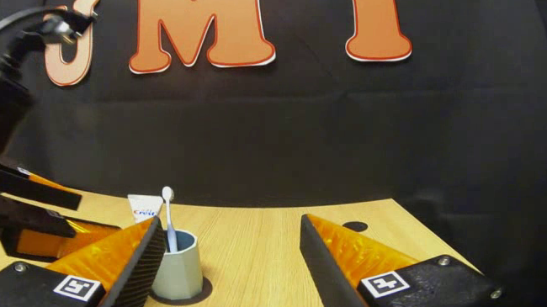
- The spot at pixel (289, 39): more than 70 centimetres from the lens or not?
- Nope.
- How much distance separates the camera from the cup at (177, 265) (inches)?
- ~12.3 inches.
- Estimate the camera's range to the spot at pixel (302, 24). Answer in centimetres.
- ~51.2 centimetres.
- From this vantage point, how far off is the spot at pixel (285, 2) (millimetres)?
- ~497 millimetres.
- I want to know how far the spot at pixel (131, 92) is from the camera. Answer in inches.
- ~24.2 inches.
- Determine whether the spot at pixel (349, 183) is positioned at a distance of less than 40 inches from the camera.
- Yep.
